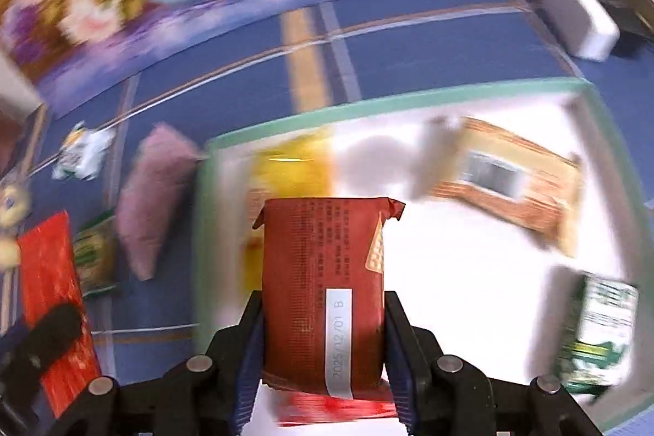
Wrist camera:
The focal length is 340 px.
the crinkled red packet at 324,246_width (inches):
1.5
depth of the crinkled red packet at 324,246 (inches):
4.3
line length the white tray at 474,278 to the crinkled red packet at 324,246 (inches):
5.0
